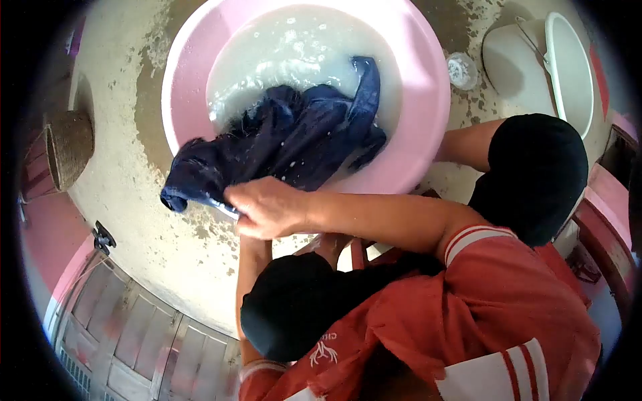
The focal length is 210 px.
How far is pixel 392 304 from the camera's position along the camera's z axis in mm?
195

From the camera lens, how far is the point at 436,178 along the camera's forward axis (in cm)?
62.3

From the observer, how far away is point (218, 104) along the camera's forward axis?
0.40 metres

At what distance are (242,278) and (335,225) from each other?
0.21m

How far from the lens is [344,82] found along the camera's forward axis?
1.315 ft

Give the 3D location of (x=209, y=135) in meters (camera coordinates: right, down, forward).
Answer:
(-0.302, -0.173, 0.416)

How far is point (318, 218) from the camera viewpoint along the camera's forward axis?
0.883 feet

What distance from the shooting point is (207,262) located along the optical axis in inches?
32.39

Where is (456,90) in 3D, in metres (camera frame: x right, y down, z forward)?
(0.367, -0.340, 0.454)

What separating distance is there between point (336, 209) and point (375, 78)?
1.003 ft

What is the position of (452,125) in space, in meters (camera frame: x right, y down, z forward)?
(0.366, -0.244, 0.515)

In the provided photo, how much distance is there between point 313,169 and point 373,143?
0.17 metres

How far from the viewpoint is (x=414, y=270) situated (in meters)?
0.33

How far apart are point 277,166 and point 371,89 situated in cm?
25.8

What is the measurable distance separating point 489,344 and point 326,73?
0.51m

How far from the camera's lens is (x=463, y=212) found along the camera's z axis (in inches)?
9.22

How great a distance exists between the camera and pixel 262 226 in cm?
26.1
